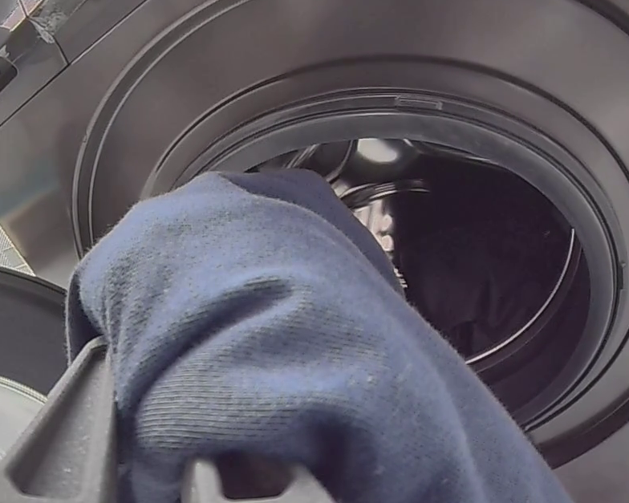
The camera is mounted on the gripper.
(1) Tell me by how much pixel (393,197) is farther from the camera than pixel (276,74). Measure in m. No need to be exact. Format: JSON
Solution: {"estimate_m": 0.35}
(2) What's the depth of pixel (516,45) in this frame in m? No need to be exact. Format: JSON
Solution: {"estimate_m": 0.18}
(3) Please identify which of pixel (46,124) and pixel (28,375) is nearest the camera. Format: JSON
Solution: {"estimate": "pixel (46,124)"}
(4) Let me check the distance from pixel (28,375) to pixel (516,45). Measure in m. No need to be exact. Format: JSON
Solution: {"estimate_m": 0.38}
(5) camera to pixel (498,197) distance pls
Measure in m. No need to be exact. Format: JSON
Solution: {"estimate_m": 0.49}
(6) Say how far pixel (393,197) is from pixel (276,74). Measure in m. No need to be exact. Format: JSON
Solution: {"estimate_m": 0.37}
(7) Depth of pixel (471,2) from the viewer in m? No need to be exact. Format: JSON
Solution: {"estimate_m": 0.17}
